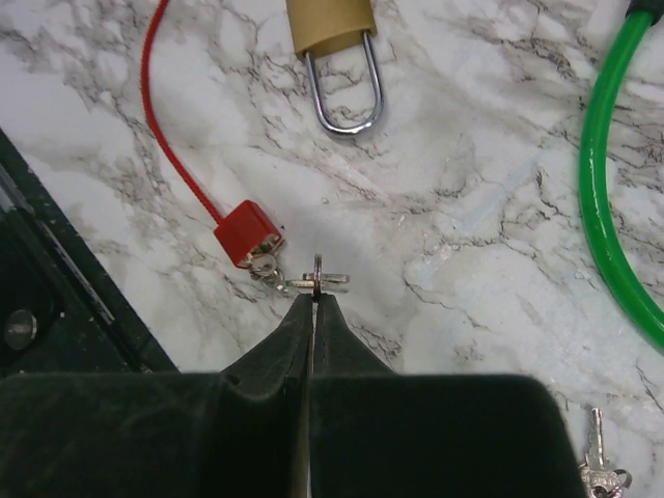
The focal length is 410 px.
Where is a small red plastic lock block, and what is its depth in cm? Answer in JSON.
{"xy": [247, 233], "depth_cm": 25.4}
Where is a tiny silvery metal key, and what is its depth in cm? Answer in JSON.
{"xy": [605, 482], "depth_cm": 19.9}
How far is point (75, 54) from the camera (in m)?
0.35
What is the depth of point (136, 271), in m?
0.29
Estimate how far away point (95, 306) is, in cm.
30.4
